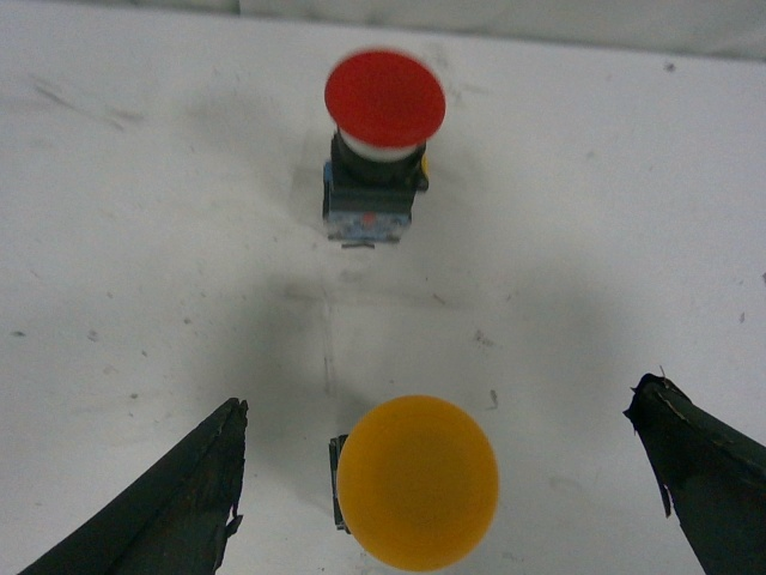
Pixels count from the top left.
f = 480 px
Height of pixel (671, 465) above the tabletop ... 11 cm.
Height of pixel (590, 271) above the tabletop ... 0 cm.
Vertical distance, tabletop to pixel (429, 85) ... 8 cm.
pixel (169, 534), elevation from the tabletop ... 11 cm.
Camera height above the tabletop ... 19 cm.
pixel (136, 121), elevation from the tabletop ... 0 cm.
